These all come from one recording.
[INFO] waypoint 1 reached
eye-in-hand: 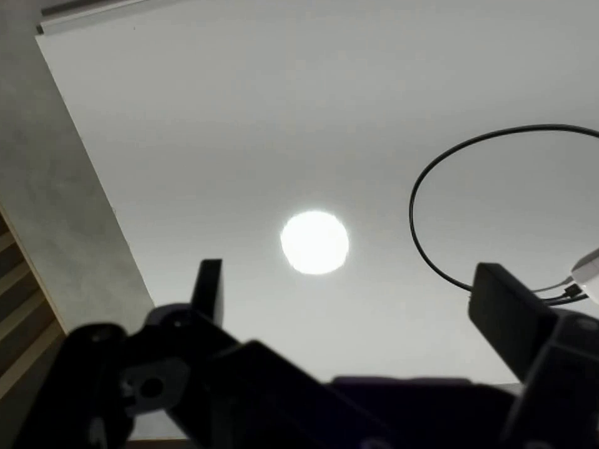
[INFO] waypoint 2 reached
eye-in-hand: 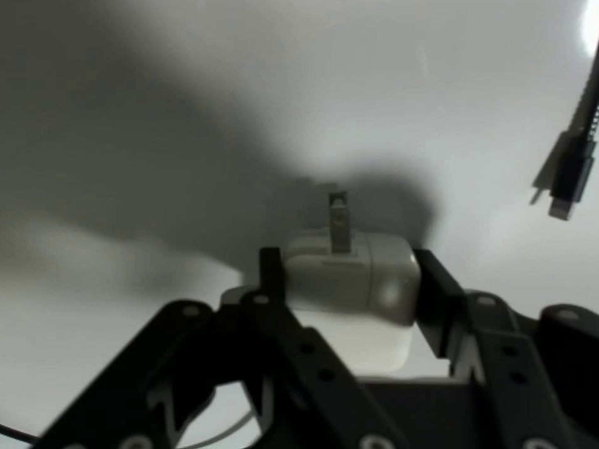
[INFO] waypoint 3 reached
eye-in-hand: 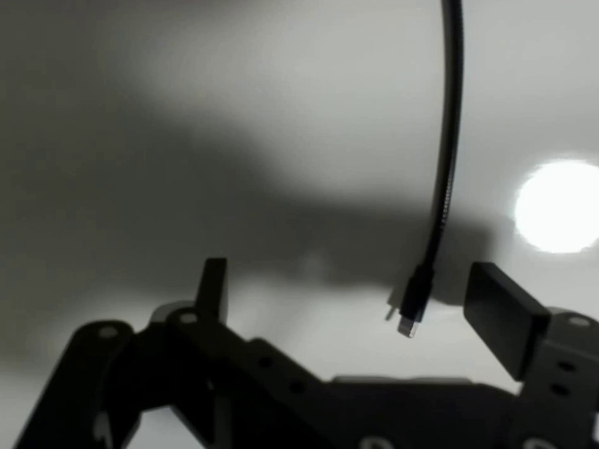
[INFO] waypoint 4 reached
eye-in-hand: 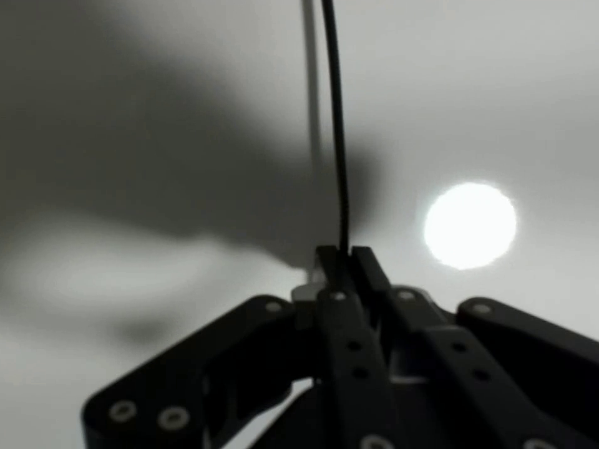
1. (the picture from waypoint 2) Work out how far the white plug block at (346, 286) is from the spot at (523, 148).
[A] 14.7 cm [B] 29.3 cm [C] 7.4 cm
C
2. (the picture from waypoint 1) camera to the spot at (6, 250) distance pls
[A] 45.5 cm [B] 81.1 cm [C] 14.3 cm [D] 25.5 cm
B
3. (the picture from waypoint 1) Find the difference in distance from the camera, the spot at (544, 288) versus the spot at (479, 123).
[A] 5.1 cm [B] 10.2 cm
B
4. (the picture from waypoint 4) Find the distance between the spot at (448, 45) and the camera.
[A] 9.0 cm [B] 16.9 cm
B
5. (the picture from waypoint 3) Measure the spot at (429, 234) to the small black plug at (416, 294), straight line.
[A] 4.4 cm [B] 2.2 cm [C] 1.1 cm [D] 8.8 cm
B
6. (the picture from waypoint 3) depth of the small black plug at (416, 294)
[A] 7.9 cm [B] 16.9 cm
B
